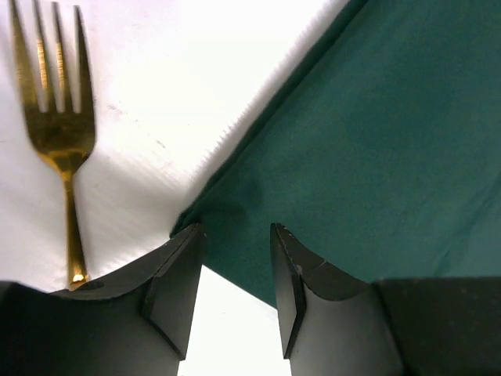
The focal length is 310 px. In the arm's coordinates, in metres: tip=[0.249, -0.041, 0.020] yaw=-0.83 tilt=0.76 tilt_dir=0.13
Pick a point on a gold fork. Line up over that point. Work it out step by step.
Gold fork: pixel (63, 135)
Going straight down, the gripper lands at: (229, 216)
Gap right in the picture ≈ -0.068 m
Gap up in the picture ≈ 0.047 m
Picture right, in the arm's axes = (cos(yaw), sin(yaw)) = (cos(-0.83), sin(-0.83)) = (0.675, -0.738)
Picture up, in the arm's axes = (-sin(yaw), cos(yaw)) = (0.738, 0.675)
Move = gap right × picture right + gap up × picture up = -0.068 × (0.675, -0.738) + 0.047 × (0.738, 0.675) = (-0.011, 0.082) m
Target = tip + move = (0.249, -0.041) + (-0.011, 0.082) = (0.238, 0.041) m
Distance to move = √((-0.011)² + 0.082²) = 0.083 m
Lined up already (within 0.02 m)? 0.083 ≥ 0.02, so no
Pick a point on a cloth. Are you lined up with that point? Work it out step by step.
Cloth: pixel (374, 160)
Going straight down, the gripper lands at: (229, 216)
Gap right in the picture ≈ 0.102 m
Gap up in the picture ≈ 0.021 m
Picture right, in the arm's axes = (cos(yaw), sin(yaw)) = (cos(-0.83), sin(-0.83)) = (0.675, -0.738)
Picture up, in the arm's axes = (-sin(yaw), cos(yaw)) = (0.738, 0.675)
Move = gap right × picture right + gap up × picture up = 0.102 × (0.675, -0.738) + 0.021 × (0.738, 0.675) = (0.084, -0.061) m
Target = tip + move = (0.249, -0.041) + (0.084, -0.061) = (0.333, -0.102) m
Distance to move = √(0.084² + (-0.061)²) = 0.104 m
Lined up (within 0.02 m)? 0.104 ≥ 0.02, so no
